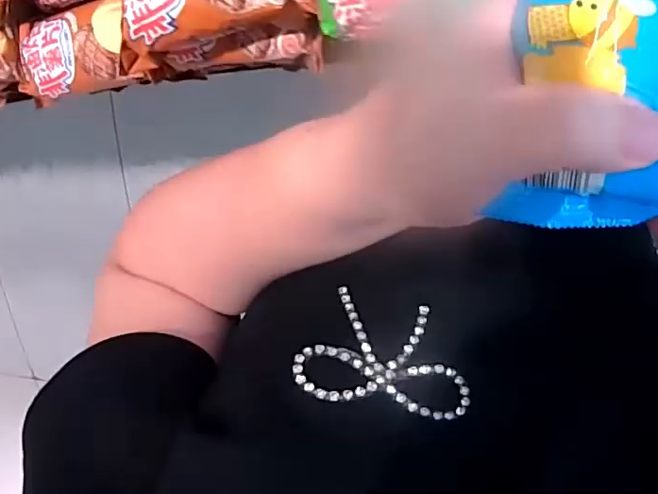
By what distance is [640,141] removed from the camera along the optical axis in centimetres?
10.7

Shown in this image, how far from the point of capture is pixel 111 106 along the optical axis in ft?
4.65

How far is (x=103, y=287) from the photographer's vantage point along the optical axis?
0.963 ft

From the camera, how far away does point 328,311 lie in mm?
217

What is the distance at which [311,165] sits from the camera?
179mm

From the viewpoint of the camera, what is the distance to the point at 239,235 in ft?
0.71

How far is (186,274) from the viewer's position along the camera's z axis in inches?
10.11

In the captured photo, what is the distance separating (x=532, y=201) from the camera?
14.1 cm
